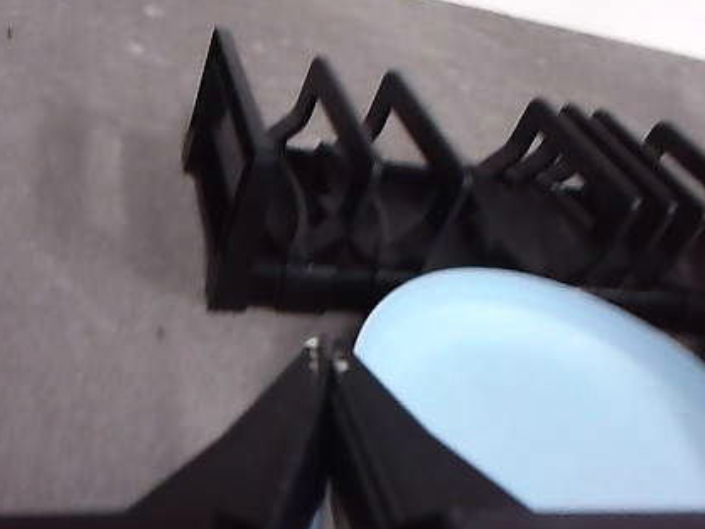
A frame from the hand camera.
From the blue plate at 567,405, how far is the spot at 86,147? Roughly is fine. 27 centimetres
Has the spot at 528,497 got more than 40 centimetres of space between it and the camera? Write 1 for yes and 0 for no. 0
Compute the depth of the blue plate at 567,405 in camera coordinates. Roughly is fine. 36 centimetres
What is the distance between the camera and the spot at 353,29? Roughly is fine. 67 centimetres
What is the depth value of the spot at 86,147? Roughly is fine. 39 centimetres
